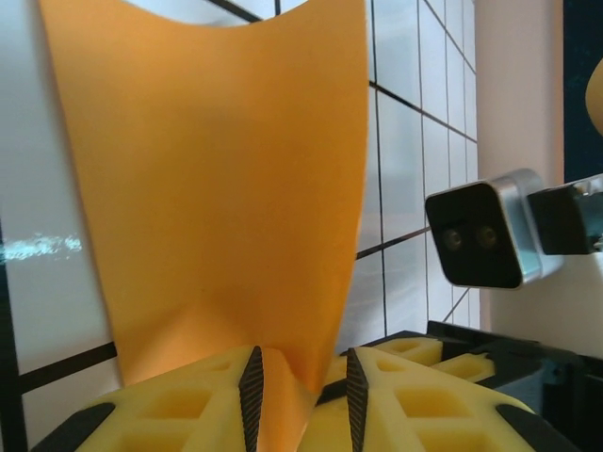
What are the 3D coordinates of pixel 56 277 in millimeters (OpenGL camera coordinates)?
(-53, -11, -81)

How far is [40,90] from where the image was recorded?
78mm

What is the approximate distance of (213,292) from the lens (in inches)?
4.64

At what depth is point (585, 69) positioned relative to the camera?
508 millimetres

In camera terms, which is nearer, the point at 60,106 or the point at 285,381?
the point at 60,106

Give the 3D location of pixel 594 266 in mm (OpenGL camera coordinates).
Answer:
(99, -13, -124)

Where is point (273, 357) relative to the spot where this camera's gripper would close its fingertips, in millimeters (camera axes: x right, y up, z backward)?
(-10, -9, -31)

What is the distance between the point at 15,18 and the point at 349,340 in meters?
0.183

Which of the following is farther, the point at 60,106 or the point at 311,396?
the point at 311,396

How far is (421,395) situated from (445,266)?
0.322 feet

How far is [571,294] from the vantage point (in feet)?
0.428

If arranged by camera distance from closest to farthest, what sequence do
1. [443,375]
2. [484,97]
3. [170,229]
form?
1. [443,375]
2. [170,229]
3. [484,97]

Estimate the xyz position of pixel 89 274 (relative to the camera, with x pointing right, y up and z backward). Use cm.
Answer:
(-4.9, -1.1, -8.7)

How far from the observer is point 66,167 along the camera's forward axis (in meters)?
0.083

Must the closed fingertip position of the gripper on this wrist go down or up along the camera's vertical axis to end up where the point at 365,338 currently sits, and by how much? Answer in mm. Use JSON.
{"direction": "down", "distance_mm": 30}

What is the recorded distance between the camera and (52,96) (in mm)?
80

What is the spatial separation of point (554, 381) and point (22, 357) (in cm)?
14.0

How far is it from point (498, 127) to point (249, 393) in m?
0.608

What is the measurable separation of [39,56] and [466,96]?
1.677 ft

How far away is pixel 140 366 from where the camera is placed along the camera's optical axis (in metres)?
0.098

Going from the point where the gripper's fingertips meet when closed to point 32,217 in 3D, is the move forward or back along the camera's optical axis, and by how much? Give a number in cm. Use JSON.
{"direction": "back", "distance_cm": 1.7}

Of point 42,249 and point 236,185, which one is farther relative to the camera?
point 236,185

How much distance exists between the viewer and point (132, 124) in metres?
0.096

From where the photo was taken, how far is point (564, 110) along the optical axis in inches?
20.60

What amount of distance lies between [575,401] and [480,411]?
7.6cm

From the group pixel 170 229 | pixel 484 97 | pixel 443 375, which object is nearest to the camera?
pixel 443 375

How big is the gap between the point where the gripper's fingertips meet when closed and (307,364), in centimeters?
2.9
